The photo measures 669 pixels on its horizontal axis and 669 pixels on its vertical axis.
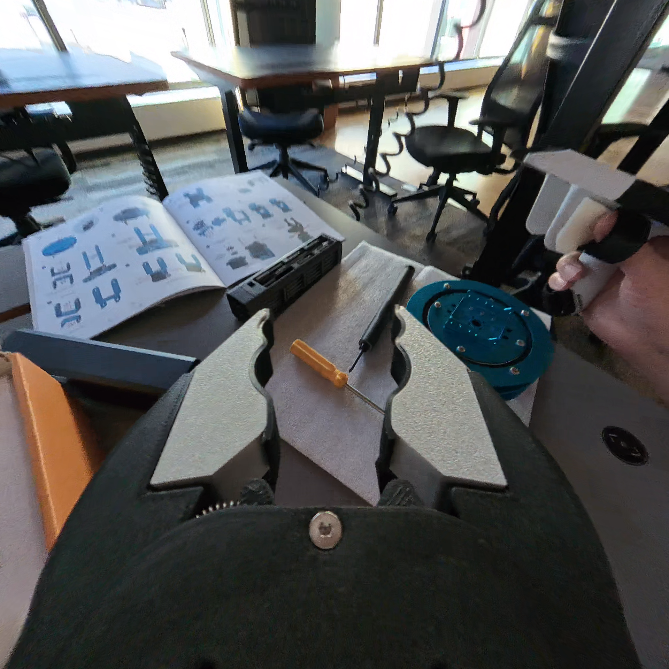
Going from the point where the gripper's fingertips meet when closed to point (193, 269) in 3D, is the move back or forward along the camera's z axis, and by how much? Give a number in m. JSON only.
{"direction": "forward", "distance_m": 0.223}

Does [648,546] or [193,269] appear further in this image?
[193,269]

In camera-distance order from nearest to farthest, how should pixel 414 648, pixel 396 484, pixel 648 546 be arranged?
pixel 414 648, pixel 396 484, pixel 648 546

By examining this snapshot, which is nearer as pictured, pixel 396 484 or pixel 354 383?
pixel 396 484

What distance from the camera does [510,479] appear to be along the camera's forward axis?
6.1cm

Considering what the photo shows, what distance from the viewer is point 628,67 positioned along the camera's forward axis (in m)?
0.43

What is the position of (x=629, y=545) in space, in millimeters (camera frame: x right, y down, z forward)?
(219, 156, 208)

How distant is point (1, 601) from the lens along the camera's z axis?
0.422ft

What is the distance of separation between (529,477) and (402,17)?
5.38 meters

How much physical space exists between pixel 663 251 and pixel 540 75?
1.78m

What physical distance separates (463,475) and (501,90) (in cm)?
220.4

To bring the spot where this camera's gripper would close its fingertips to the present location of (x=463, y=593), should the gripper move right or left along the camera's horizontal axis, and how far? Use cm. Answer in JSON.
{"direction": "right", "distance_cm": 2.0}

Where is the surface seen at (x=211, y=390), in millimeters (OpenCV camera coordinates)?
(-37, 17, 85)

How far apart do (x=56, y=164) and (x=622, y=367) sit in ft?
8.19

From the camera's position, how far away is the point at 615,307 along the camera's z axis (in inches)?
9.66

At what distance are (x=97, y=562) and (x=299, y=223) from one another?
0.49 meters

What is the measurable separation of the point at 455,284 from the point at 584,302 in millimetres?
115

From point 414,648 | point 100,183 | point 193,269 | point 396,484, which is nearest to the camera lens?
point 414,648

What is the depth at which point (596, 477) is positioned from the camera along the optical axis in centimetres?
23.8

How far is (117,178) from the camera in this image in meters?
2.13

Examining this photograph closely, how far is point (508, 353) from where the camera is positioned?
0.22m

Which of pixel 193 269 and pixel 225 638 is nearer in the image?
pixel 225 638

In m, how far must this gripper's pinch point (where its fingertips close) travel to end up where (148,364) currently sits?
0.19

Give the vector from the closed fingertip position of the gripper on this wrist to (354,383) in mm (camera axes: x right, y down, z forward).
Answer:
(21, 64, 132)

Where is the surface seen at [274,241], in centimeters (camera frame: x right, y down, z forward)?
(-9.3, -14.5, 43.9)

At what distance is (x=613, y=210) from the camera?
7.79 inches

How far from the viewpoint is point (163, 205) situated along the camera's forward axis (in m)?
0.51
